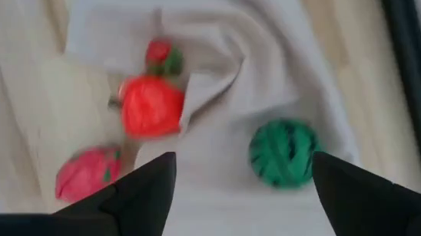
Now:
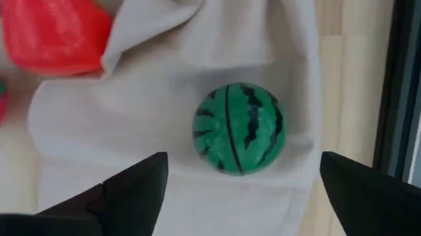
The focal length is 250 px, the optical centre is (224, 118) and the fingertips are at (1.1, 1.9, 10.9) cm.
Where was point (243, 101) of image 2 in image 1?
[282, 129]
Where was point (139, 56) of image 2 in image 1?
[204, 114]
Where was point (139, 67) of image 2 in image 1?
[204, 122]
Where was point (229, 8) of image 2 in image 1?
[258, 67]
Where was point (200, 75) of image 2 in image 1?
[247, 119]
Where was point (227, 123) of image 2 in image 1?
[272, 147]
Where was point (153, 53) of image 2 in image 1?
[212, 110]
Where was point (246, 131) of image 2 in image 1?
[289, 150]
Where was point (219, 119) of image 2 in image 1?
[265, 145]
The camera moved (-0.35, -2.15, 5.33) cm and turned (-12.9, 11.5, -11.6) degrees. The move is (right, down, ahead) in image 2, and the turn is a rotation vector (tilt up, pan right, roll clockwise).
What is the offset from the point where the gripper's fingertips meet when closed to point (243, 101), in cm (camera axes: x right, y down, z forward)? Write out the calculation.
Same point in image 1: (282, 129)
Lens distortion: small
With the camera's turn undone = (282, 129) rotated by (12.9, -11.5, 11.6) degrees = (234, 79)
Shift in y = 79 − 101 = -22 px
Pixels from centre = 79 − 118 = -39 px
Depth = (focal length × move down − pixels from centre × move ahead) ÷ shift = (250 × (-2.15) − (-39) × 5.33) ÷ (-22) = (-537.5 − (-207.87)) ÷ (-22) = -329.63 ÷ (-22) = 15.0 cm
Right of the camera = (x − centre x) × depth ÷ focal length = (243 − 224) × 15.0 ÷ 250 = 1.1 cm
Down from the camera = (y − centre y) × depth ÷ focal length = (101 − 118) × 15.0 ÷ 250 = -1.0 cm
From the fingertips = (right, down, depth) − fingertips = (1.1, -1.0, 15.0) − (1.1, 1.9, 10.9) = (0.0, -2.9, 4.1) cm
Would the fingertips close on that exact spot? no
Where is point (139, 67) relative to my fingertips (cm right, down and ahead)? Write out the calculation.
Same point in image 1: (204, 122)
Lens distortion: small, but the shift is too small to rely on once the turn is undone
Depth by eye ≈ 16.0 cm
Right of the camera = (x − centre x) × depth ÷ focal length = (139 − 224) × 16.0 ÷ 250 = -5.4 cm
Down from the camera = (y − centre y) × depth ÷ focal length = (67 − 118) × 16.0 ÷ 250 = -3.3 cm
From the fingertips = (right, down, depth) − fingertips = (-5.4, -3.3, 16.0) − (1.1, 1.9, 10.9) = (-6.5, -5.2, 5.1) cm
Would the fingertips close on that exact spot? no
